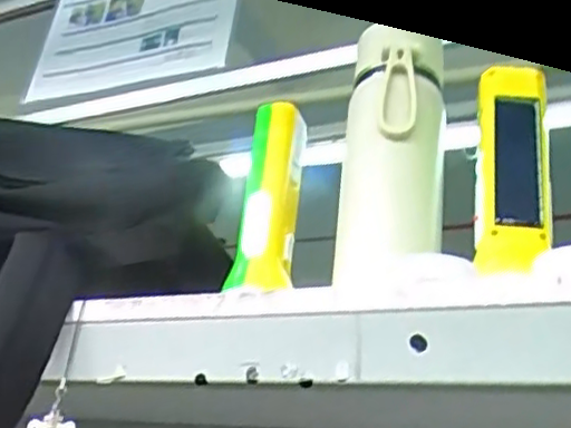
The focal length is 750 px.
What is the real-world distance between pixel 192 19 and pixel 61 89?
0.235m

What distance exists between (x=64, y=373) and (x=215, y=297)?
122mm

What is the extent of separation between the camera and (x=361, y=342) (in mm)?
412

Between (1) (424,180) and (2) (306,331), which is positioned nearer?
(2) (306,331)

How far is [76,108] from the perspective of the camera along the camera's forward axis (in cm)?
94.5

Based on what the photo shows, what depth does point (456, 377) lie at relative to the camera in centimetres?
38.8

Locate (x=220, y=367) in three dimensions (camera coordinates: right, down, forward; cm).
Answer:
(-3.9, 9.2, 44.9)

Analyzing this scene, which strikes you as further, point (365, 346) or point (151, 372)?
point (151, 372)

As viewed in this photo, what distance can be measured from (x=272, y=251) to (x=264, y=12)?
48.0cm

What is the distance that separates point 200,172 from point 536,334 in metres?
0.331

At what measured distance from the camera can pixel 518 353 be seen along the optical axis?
374 mm

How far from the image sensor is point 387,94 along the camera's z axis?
0.521 m

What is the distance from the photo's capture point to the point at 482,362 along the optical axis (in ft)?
1.252

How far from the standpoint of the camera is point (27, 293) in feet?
1.714

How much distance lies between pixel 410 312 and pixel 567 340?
8.0 cm

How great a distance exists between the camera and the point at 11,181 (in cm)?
60.2

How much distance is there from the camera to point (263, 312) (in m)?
0.460

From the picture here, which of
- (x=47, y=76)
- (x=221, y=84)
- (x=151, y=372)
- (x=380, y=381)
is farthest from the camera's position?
(x=47, y=76)

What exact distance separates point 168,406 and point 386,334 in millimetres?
480

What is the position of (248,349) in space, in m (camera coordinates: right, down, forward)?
(-0.022, 0.081, 0.448)

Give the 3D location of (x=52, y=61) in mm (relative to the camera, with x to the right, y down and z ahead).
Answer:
(-311, -204, 999)

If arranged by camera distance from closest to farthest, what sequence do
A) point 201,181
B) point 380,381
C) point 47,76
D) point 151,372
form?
1. point 380,381
2. point 151,372
3. point 201,181
4. point 47,76

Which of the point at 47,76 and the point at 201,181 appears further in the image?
the point at 47,76
